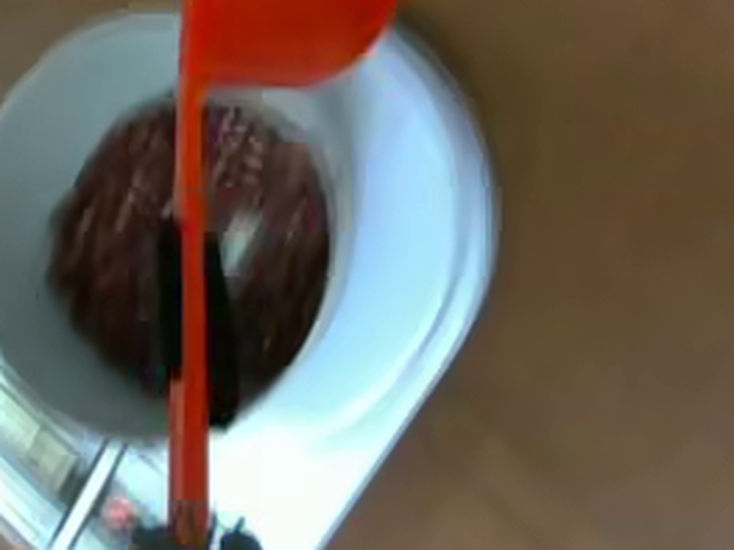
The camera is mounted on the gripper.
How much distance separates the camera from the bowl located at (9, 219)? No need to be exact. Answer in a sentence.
The picture puts the bowl located at (9, 219) at a depth of 27 centimetres.
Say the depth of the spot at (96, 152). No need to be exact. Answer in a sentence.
In this image, the depth of the spot at (96, 152) is roughly 29 centimetres.
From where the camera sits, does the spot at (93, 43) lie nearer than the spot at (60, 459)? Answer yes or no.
Yes.
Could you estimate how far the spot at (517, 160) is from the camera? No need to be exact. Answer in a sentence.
The spot at (517, 160) lies at roughly 30 centimetres from the camera.
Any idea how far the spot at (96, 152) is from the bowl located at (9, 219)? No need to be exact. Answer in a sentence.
The distance separating the spot at (96, 152) and the bowl located at (9, 219) is roughly 4 centimetres.
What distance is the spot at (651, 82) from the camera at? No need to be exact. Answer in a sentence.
The spot at (651, 82) lies at roughly 29 centimetres from the camera.
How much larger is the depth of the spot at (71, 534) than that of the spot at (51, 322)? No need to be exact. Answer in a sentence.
The distance from the camera to the spot at (71, 534) exceeds that to the spot at (51, 322) by 4 centimetres.
